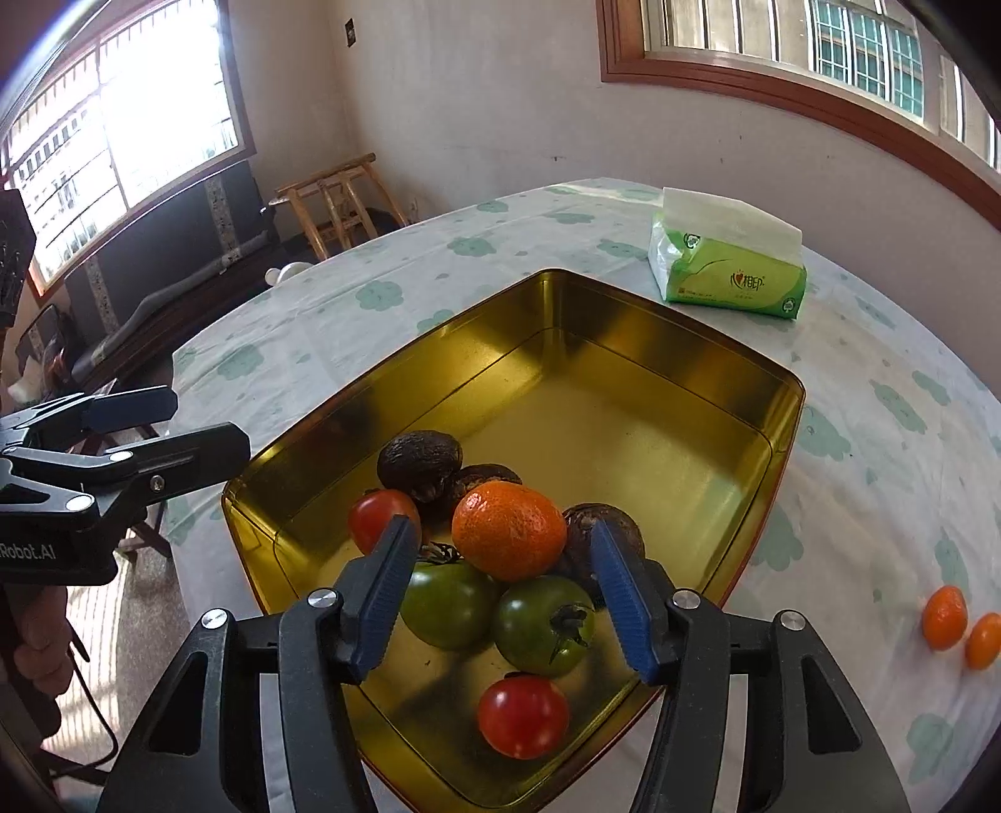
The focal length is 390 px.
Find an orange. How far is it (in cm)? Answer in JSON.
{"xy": [508, 531], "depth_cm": 12.4}
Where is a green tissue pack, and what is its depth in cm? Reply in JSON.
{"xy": [721, 252], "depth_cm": 24.7}
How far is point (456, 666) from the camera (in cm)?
13.3
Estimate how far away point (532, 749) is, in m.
0.091
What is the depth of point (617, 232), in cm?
40.2
